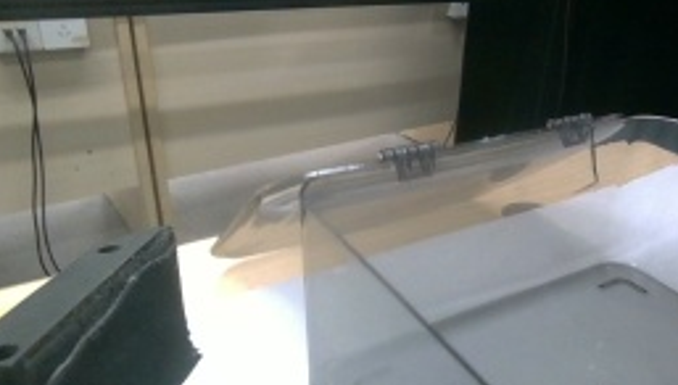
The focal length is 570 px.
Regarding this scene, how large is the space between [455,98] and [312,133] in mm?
517

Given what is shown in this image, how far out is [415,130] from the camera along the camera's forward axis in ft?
5.992

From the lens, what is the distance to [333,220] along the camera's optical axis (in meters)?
0.243

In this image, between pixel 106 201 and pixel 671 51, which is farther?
pixel 106 201

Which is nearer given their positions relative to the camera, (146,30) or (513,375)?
(513,375)

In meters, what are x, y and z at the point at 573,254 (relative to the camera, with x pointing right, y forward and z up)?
(0.143, 0.337, -0.038)

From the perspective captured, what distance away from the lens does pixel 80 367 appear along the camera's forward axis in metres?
0.067

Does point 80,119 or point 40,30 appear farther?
point 80,119

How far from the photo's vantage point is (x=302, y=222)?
0.689 ft

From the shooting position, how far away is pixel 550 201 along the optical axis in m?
0.310

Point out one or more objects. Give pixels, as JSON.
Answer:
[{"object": "wall socket", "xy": [46, 32]}]

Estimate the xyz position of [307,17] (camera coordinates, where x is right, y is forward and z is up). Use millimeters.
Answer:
(-77, 1481, 444)

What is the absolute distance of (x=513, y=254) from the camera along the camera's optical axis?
31.6 cm

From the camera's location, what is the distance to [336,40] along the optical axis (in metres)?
1.551

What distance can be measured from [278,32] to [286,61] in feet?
0.253

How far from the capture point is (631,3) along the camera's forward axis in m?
1.306

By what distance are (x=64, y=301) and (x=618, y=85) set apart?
1529 mm

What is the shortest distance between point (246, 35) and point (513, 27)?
64.1 cm
